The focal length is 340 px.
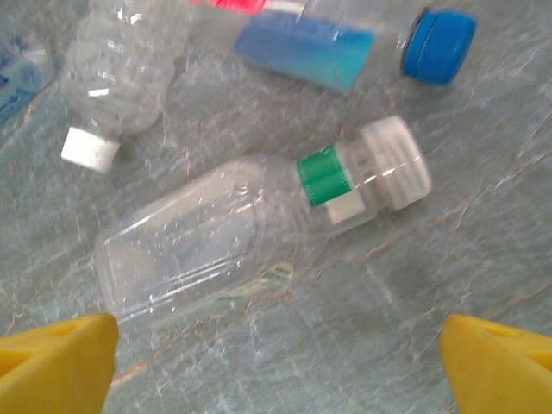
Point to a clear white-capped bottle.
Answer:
(111, 69)

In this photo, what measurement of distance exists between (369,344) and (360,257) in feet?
0.143

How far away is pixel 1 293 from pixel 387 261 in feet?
1.012

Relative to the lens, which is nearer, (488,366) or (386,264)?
(488,366)

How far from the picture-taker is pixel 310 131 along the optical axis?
203 mm

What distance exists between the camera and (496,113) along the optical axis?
0.549 ft

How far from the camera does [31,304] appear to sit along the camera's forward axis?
0.262 metres

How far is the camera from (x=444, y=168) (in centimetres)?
17.1

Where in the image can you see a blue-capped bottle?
[345,40]

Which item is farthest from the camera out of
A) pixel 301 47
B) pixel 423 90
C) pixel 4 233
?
pixel 4 233

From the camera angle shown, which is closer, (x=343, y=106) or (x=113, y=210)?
(x=343, y=106)

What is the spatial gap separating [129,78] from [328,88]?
0.122 meters

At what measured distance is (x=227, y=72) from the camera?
23.6 cm

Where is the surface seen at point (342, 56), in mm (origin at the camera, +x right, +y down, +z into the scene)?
(36, -83, 189)

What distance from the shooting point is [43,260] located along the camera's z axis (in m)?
0.267

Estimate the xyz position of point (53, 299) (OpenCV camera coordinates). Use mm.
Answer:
(-172, 73, 254)

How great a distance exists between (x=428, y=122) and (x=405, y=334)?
4.32 inches

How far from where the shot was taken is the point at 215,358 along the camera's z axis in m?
0.197

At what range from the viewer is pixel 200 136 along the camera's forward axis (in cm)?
23.3
